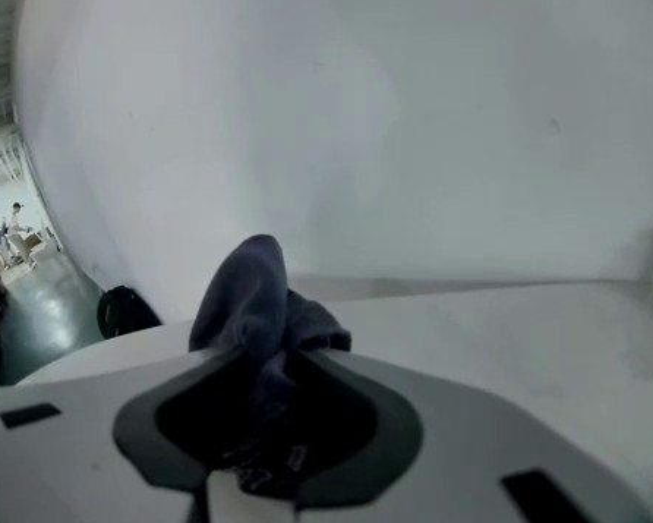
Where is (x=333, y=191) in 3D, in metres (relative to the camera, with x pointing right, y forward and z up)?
(0.007, 0.194, 0.062)

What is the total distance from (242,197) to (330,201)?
0.105 metres

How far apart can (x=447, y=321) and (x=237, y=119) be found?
257mm

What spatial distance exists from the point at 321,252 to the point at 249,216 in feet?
0.309

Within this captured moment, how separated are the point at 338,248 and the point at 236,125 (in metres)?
0.164

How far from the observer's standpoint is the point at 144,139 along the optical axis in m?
0.236

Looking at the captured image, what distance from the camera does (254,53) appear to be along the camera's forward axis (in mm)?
139

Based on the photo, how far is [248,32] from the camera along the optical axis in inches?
5.03

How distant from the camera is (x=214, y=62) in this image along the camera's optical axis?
0.490 feet

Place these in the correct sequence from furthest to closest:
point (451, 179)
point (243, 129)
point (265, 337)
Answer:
point (243, 129)
point (451, 179)
point (265, 337)

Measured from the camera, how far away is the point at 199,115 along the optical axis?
0.189 metres

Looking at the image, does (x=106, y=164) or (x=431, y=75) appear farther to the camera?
(x=106, y=164)

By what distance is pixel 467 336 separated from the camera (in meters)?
0.150

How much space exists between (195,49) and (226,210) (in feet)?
0.636

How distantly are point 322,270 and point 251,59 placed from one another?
0.222 meters

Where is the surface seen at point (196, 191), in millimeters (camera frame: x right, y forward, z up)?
(-172, 254, 94)

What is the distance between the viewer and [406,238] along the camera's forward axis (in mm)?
194

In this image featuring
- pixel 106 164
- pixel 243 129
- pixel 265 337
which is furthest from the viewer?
pixel 106 164

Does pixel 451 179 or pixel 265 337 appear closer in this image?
pixel 265 337

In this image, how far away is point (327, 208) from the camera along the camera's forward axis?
20.5 centimetres

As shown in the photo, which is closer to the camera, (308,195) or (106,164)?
(308,195)

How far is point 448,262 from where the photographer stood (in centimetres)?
19.2

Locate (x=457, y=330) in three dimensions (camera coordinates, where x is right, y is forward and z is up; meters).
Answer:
(0.096, 0.156, -0.050)
